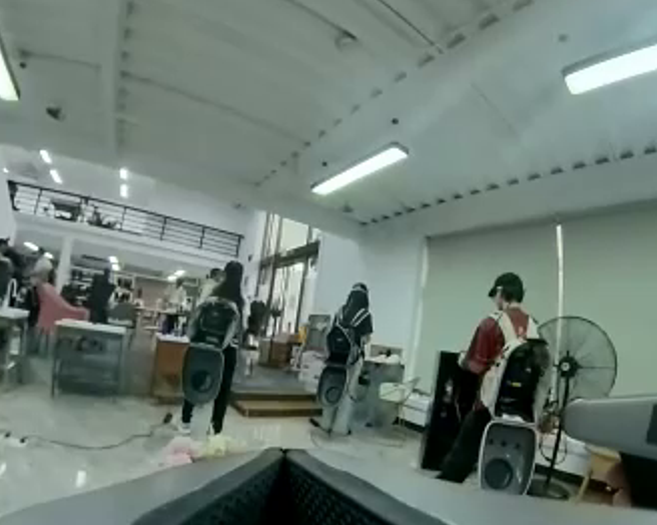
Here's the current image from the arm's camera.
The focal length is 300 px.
viewer distance to the surface at [51, 437] (m) ... 1.31
Distance (the surface at [51, 437], the surface at [375, 137]) (m) ... 3.54
more distant: the surface at [431, 195] or the surface at [375, 137] ... surface at [431, 195]
shallower of the surface at [149, 133] and the surface at [445, 247] ... surface at [149, 133]
